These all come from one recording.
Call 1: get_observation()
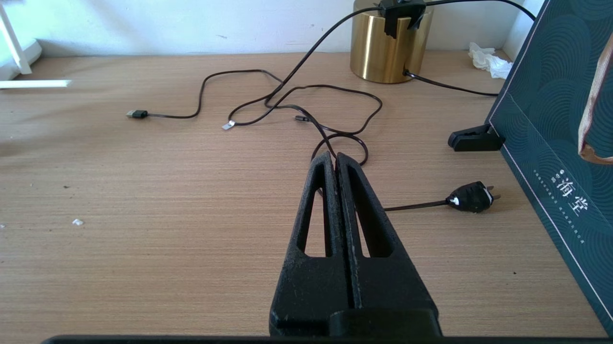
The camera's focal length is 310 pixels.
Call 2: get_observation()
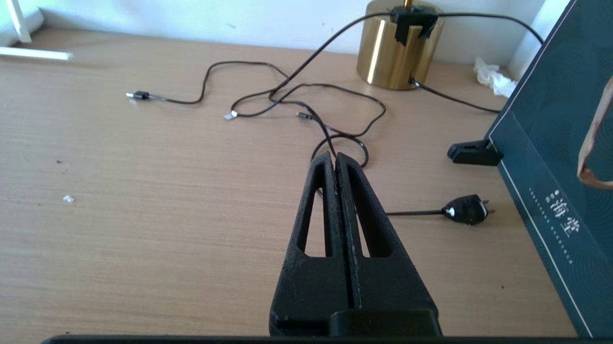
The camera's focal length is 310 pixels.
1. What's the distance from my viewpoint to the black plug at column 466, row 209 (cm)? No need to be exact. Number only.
34
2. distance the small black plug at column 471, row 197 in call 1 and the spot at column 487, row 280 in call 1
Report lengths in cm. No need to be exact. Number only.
9
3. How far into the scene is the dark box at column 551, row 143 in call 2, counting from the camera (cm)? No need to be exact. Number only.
32
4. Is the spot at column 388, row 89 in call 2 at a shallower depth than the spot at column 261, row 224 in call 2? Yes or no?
no
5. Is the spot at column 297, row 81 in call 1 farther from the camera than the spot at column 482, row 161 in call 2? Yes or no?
yes
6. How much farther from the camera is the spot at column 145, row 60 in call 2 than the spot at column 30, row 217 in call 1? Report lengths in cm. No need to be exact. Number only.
18
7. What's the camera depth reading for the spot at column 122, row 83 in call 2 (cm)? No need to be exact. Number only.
48
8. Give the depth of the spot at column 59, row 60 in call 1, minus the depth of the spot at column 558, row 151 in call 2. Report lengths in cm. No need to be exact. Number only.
27
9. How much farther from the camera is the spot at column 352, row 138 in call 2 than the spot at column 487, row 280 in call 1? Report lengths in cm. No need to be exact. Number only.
13
